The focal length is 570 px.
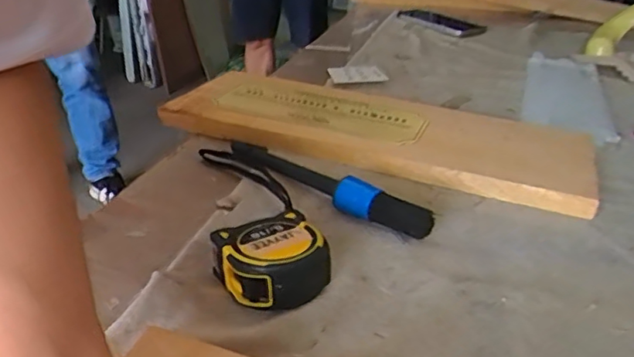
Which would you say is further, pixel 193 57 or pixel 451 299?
pixel 193 57

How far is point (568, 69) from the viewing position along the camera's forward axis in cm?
77.7

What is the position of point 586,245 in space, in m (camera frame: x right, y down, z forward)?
(0.211, 0.052, 0.445)

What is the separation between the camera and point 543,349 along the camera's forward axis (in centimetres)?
34.3

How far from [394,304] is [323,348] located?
0.202 ft

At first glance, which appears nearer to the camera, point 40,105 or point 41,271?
point 41,271

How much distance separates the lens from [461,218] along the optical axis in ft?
1.536

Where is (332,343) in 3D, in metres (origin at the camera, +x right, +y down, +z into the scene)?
(0.009, 0.096, 0.332)

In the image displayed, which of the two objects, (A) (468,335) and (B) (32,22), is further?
(A) (468,335)

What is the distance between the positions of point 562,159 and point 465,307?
210 mm

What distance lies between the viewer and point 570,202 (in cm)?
47.6

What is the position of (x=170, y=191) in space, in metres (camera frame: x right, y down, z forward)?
(-0.125, 0.011, 0.484)

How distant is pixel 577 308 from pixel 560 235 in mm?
100

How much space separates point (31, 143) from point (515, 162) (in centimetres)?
39.9

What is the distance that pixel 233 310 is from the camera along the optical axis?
1.134 ft

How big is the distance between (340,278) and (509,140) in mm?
271

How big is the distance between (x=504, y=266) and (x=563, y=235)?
0.083 metres

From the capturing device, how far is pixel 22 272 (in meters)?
0.237

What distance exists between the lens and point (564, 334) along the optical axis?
35.5 centimetres

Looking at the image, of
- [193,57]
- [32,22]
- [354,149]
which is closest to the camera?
[32,22]

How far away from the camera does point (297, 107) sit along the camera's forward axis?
1.985 feet

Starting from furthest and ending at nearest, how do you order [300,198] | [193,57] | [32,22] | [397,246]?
1. [193,57]
2. [300,198]
3. [397,246]
4. [32,22]

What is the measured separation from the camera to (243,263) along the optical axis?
0.339 meters
